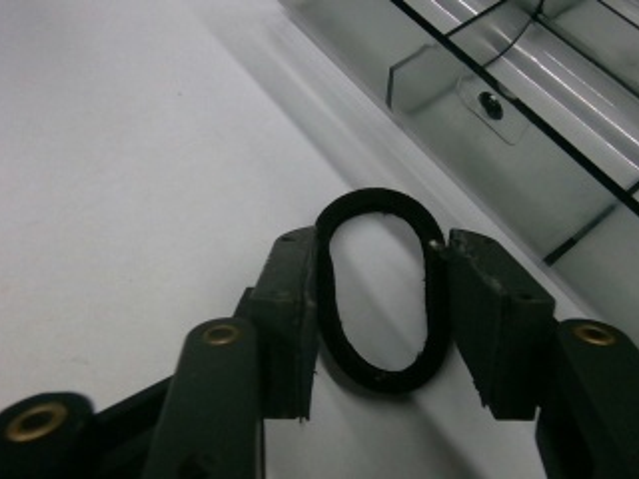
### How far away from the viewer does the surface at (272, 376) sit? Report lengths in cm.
7 centimeters

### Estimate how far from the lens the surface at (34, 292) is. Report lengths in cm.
12 centimeters

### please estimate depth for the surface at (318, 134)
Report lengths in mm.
133 millimeters

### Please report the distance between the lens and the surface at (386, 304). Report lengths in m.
0.11 meters

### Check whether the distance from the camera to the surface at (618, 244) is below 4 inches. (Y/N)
Y

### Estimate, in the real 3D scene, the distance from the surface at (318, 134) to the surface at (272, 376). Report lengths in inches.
3 inches

